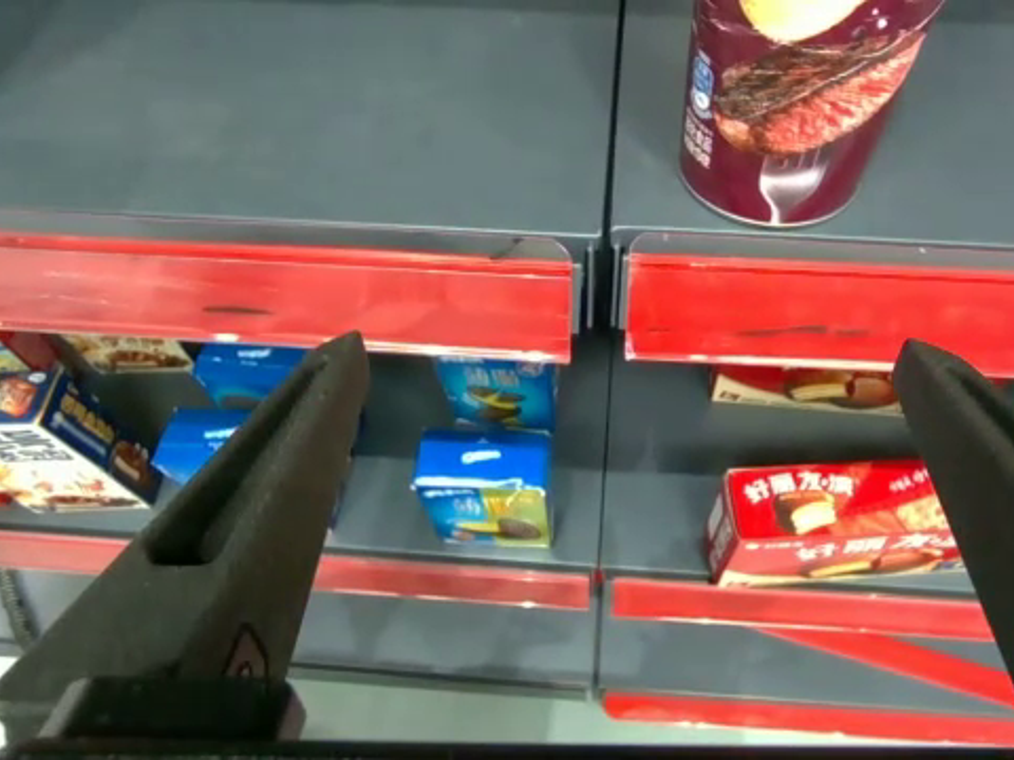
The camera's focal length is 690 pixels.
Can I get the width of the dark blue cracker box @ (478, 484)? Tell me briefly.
Looks like 9.2 cm.
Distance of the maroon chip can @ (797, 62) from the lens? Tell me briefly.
Roughly 18.4 cm.
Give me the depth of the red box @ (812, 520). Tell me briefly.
Approximately 47.6 cm.
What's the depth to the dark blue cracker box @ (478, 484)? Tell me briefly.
Maybe 47.2 cm.
